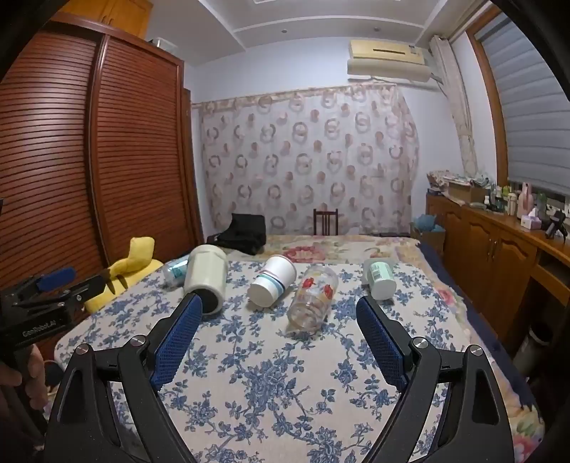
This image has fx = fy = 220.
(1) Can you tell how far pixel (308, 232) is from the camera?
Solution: 7.5 ft.
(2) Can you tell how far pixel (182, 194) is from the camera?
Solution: 4.5 ft.
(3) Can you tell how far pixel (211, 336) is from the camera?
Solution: 1.0 ft.
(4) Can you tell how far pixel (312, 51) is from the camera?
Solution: 5.6 ft.
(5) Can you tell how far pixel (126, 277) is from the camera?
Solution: 2.2 ft.
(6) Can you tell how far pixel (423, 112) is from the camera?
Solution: 5.3 ft.
